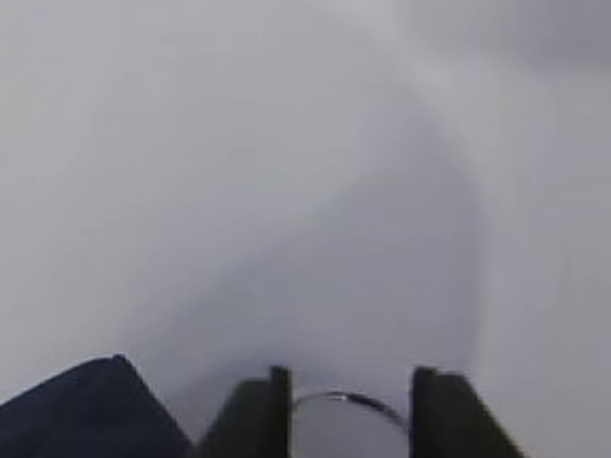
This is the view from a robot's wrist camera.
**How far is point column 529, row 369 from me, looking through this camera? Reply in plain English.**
The depth of point column 529, row 369 is 272 mm.

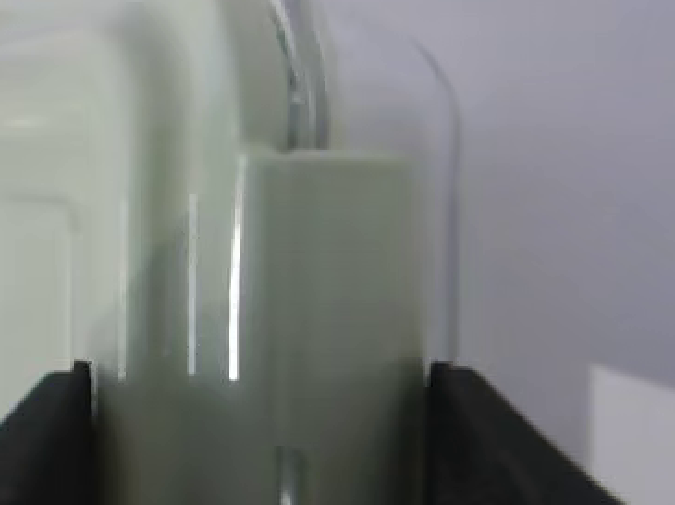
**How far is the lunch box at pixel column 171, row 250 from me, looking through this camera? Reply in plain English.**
The depth of the lunch box at pixel column 171, row 250 is 106 mm.

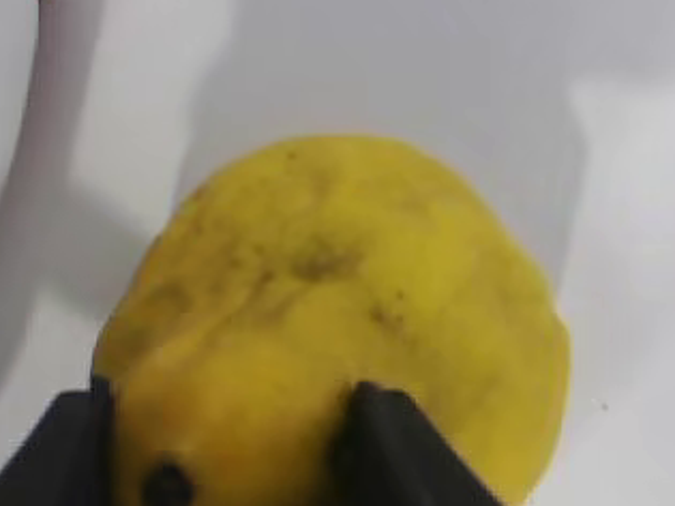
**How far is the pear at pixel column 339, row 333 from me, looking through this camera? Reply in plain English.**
The depth of the pear at pixel column 339, row 333 is 126 mm.

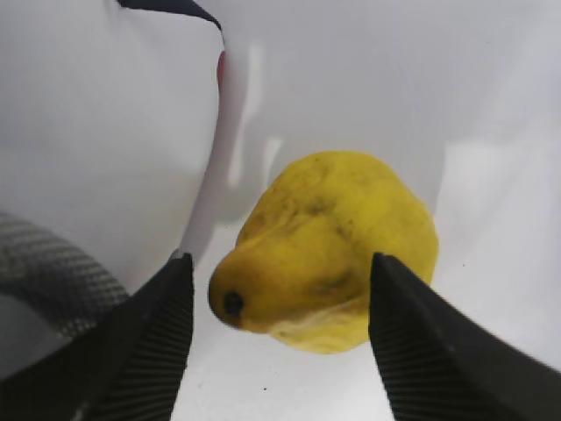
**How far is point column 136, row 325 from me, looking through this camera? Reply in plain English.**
The depth of point column 136, row 325 is 83 mm.

